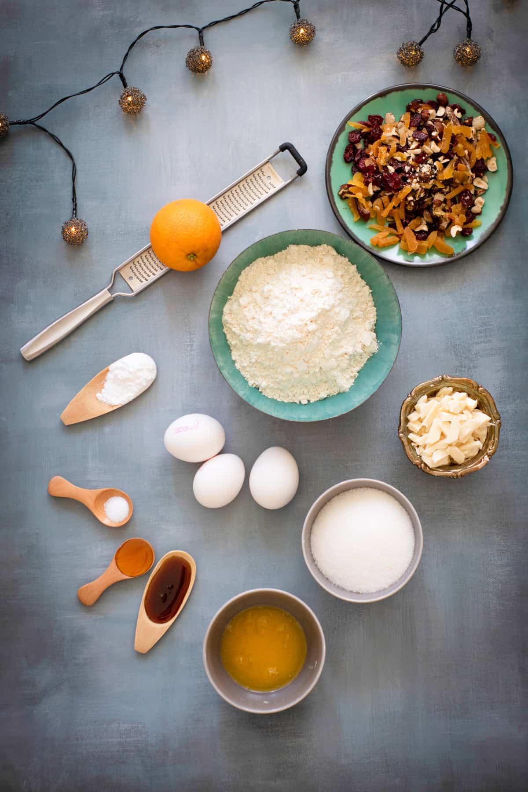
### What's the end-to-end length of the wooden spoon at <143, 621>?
10.6 centimeters

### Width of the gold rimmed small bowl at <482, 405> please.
9.2 centimeters

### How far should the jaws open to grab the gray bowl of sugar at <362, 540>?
11.1 centimeters

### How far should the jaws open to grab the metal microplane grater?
3.2 centimeters

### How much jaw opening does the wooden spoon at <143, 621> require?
4.0 centimeters

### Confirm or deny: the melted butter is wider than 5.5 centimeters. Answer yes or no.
yes

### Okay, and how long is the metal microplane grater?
33.8 centimeters

